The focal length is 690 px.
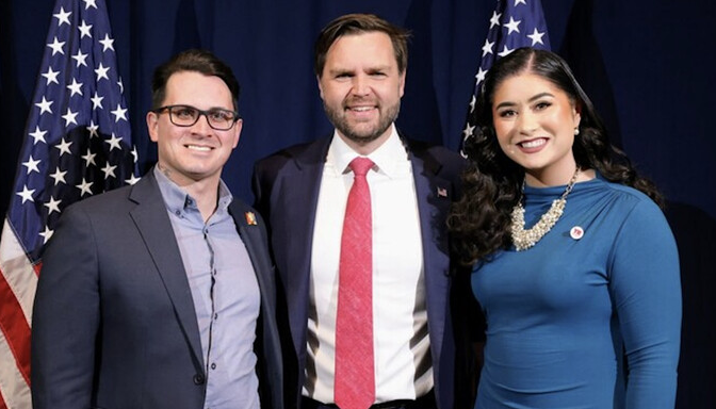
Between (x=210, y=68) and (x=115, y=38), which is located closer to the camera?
(x=210, y=68)

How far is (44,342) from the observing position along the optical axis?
1727mm

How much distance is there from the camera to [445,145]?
3.14 meters

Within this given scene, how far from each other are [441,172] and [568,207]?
59 centimetres

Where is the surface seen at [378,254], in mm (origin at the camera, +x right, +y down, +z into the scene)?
(68, 162, 2257)

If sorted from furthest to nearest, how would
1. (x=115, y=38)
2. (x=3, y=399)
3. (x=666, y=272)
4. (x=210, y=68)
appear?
(x=115, y=38), (x=3, y=399), (x=210, y=68), (x=666, y=272)

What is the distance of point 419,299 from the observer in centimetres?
227

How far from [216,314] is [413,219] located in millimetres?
749

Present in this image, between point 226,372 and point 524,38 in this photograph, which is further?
point 524,38

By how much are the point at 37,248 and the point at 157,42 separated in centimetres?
104

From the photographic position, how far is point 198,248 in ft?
6.39

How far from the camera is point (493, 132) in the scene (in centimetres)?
213

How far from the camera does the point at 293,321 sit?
2256 millimetres

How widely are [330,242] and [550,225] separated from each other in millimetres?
739

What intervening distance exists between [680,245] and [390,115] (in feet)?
5.08

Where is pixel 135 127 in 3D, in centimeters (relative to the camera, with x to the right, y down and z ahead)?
(-98, -34, 304)

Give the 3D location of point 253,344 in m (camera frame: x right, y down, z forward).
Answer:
(-0.32, 0.43, 2.12)

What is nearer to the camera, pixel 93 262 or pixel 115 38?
pixel 93 262

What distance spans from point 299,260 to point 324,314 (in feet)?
0.65

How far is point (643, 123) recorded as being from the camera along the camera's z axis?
3046mm

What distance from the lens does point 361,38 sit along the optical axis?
2.35m

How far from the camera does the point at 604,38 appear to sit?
307 centimetres

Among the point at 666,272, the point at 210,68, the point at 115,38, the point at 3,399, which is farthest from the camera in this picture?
the point at 115,38
